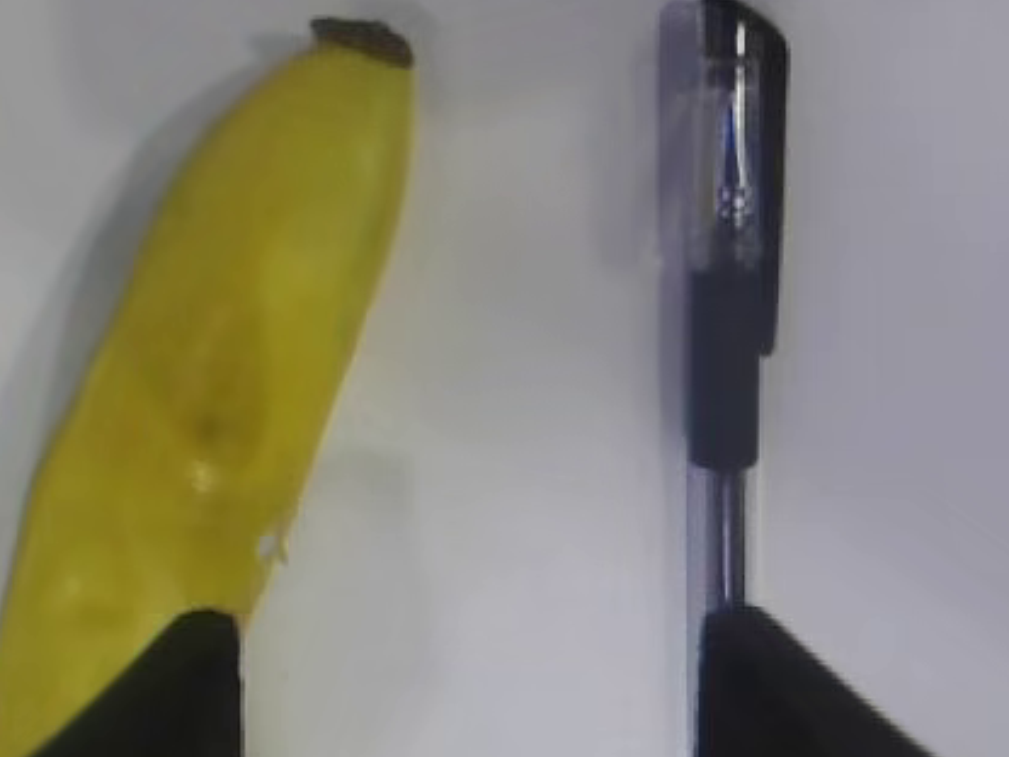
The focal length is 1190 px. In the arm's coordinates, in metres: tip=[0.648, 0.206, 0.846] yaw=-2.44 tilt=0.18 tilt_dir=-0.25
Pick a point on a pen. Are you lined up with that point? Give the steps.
Pen: at (726, 323)
Going straight down, the gripper lands at: (509, 484)
Error right in the picture ≈ 0.032 m
Error up in the picture ≈ 0.027 m
Picture right, in the arm's axes = (cos(yaw), sin(yaw)) = (cos(-2.44), sin(-2.44)) = (-0.764, -0.645)
Picture up, in the arm's axes = (-sin(yaw), cos(yaw)) = (0.645, -0.764)
Move = error right × picture right + error up × picture up = 0.032 × (-0.764, -0.645) + 0.027 × (0.645, -0.764) = (-0.007, -0.041) m
Target = tip + move = (0.648, 0.206) + (-0.007, -0.041) = (0.641, 0.165) m
Length of the move = √((-0.007)² + (-0.041)²) = 0.042 m
Lined up (within 0.02 m)? 0.042 ≥ 0.02, so no
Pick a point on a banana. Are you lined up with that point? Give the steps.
Banana: at (214, 396)
Going straight down, the gripper lands at: (509, 484)
Error right in the picture ≈ -0.036 m
Error up in the picture ≈ 0.021 m
Picture right, in the arm's axes = (cos(yaw), sin(yaw)) = (cos(-2.44), sin(-2.44)) = (-0.764, -0.645)
Picture up, in the arm's axes = (-sin(yaw), cos(yaw)) = (0.645, -0.764)
Move = error right × picture right + error up × picture up = -0.036 × (-0.764, -0.645) + 0.021 × (0.645, -0.764) = (0.041, 0.007) m
Target = tip + move = (0.648, 0.206) + (0.041, 0.007) = (0.689, 0.213) m
Length of the move = √(0.041² + 0.007²) = 0.042 m
Lined up (within 0.02 m)? 0.042 ≥ 0.02, so no
